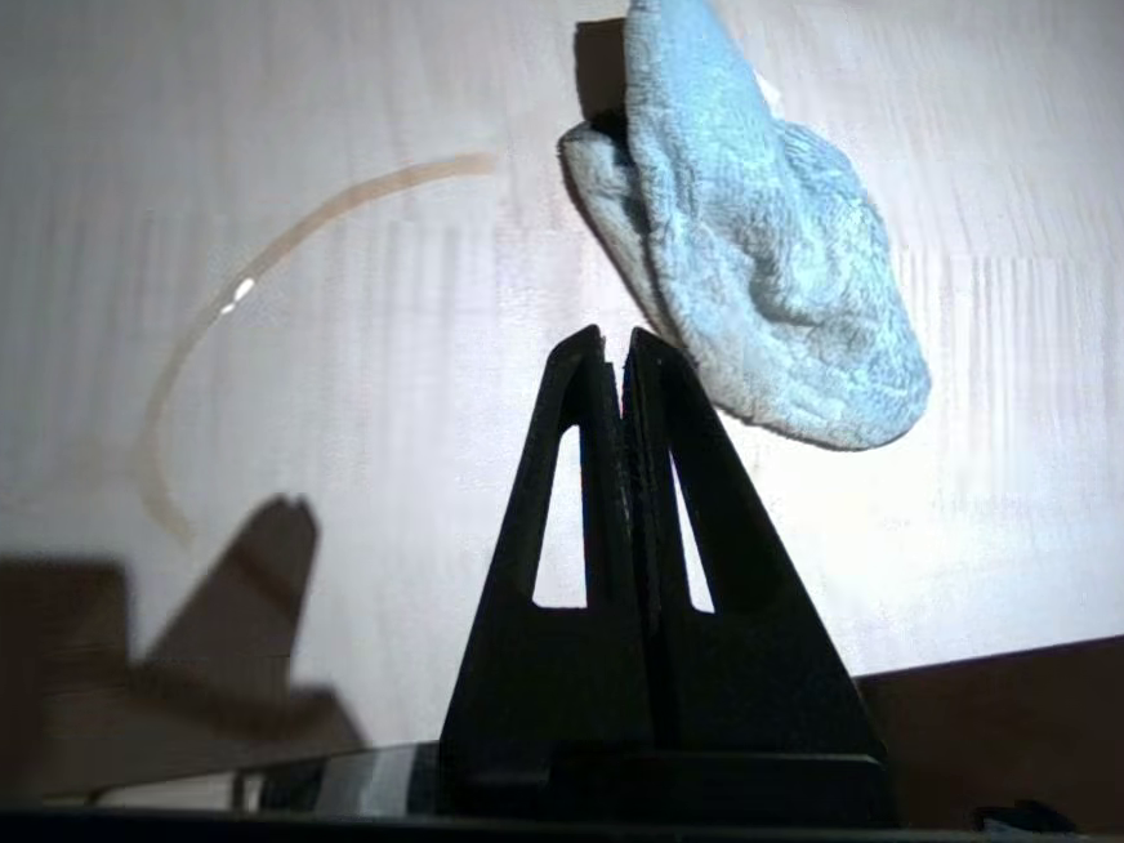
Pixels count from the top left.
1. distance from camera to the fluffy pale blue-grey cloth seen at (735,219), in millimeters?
It's roughly 329 mm from the lens.
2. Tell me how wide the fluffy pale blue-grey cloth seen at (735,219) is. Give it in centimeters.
Maybe 10.6 cm.
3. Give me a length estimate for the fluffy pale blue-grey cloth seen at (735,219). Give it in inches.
I'd put the fluffy pale blue-grey cloth seen at (735,219) at 7.6 in.
